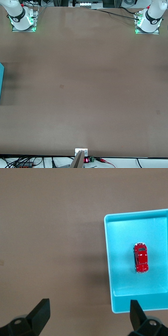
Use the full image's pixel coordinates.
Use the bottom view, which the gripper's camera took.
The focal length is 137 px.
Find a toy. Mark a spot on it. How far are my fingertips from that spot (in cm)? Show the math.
Where the fingertips would meet: at (91, 303), depth ≈ 16.4 cm
Toy: at (140, 258), depth ≈ 48.3 cm
Forward = object depth - fingertip depth = 48.3 - 16.4 = 31.9 cm
Right of the fingertips ≈ 15.4 cm
Down from the fingertips ≈ -4.4 cm
Distance = sqrt(forward^2 + right^2 + down^2) = sqrt(31.9^2 + 15.4^2 + (-4.4)^2) = 35.7 cm
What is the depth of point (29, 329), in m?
0.10
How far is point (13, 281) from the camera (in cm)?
54.7
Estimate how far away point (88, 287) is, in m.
0.54
